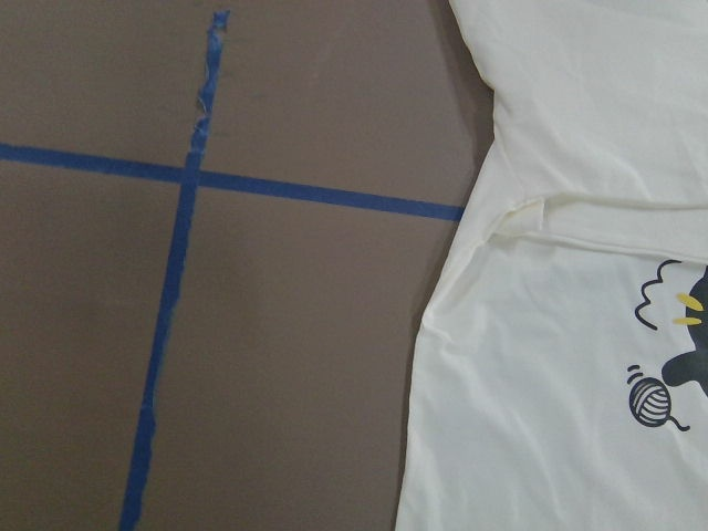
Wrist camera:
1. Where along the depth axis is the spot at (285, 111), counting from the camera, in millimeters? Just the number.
324
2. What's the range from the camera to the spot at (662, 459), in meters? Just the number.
0.321
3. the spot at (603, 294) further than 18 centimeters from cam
Yes.
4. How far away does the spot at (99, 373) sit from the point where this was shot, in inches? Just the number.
11.1
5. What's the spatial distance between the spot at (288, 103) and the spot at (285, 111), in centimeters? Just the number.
0.6
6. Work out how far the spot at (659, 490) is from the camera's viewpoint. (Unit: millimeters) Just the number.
317
